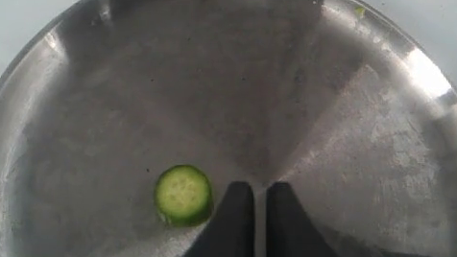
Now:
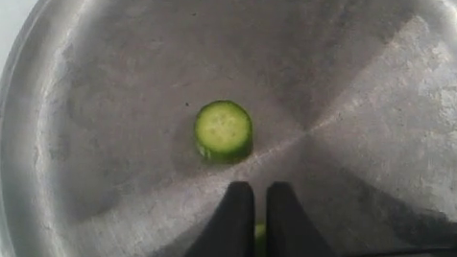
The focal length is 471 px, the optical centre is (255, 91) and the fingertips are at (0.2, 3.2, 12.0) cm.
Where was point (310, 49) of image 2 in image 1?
[266, 105]
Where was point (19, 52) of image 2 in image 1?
out of view
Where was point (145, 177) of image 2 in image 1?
[108, 248]
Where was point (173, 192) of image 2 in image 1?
out of view
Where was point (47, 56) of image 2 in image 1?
[7, 135]
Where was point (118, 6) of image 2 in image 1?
[77, 79]
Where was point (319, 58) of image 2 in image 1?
[275, 113]
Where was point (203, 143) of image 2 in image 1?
[163, 209]
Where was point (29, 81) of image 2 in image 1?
out of view
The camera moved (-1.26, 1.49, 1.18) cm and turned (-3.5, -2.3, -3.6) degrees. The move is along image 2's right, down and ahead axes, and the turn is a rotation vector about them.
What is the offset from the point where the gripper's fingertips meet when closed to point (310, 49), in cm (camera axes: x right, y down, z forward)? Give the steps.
In image 1: (266, 105)
Lens distortion: small
Corrected for the turn = (266, 105) rotated by (3.5, 2.3, 3.6) degrees = (285, 77)
Parallax in y = 77 - 49 = 28 px
Pixels from centre = 77 - 91 = -14 px
Depth = (focal length × move down - pixels from centre × move ahead) / parallax = (471 × 1.49 - (-14) × 1.18) / 28 = (701.79 - (-16.52)) / 28 = 718.31 / 28 = 25.7 cm
Right of the camera = (x - centre x) × depth / focal length = (310 - 255) × 25.7 / 471 = 3.0 cm
Down from the camera = (y - centre y) × depth / focal length = (49 - 91) × 25.7 / 471 = -2.3 cm
Offset = (right, down, depth) - fingertips = (3.0, -2.3, 25.7) - (0.2, 3.2, 12.0) = (2.8, -5.5, 13.7) cm
Would the fingertips close on that exact spot? no
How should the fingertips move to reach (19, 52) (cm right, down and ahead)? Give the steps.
In image 1: out of view, so can't triangulate
Depth ≈ 19.9 cm
Right of the camera ≈ -9.8 cm
Down from the camera ≈ -1.6 cm
Offset = (right, down, depth) - fingertips = (-9.8, -1.6, 19.9) - (0.2, 3.2, 12.0) = (-10.0, -4.8, 7.9) cm
Would the fingertips close on that exact spot? no
